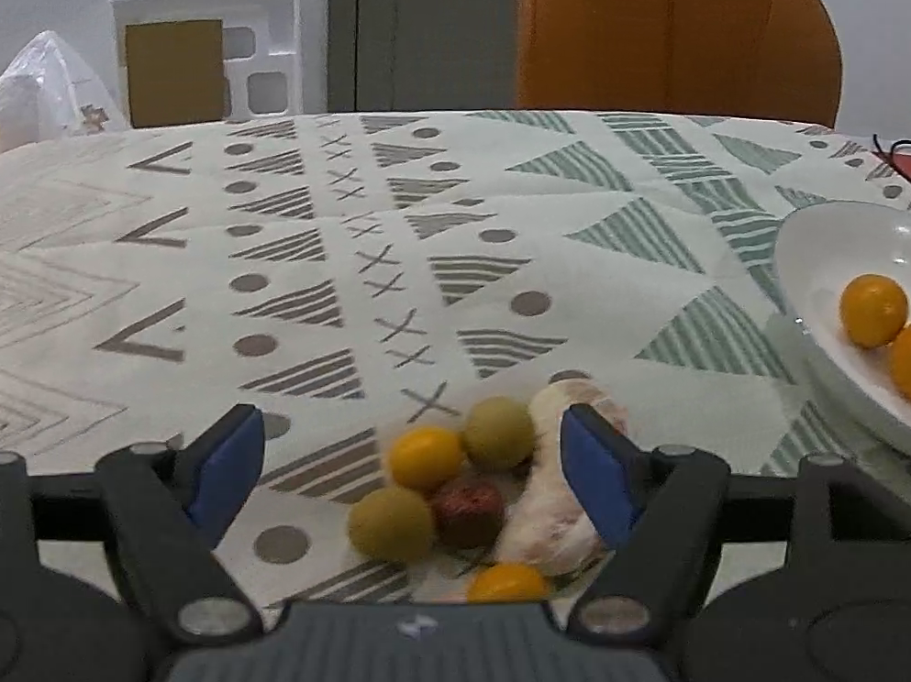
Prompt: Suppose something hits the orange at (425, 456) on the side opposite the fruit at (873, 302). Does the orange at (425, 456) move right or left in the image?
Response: right

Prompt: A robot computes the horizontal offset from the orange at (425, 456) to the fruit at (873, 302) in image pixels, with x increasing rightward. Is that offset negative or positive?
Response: positive

